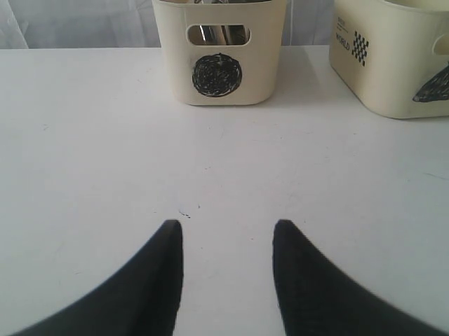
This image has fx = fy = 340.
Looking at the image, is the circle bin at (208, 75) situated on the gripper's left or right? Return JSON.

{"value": "left"}

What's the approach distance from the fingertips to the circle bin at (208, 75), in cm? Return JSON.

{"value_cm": 36.7}

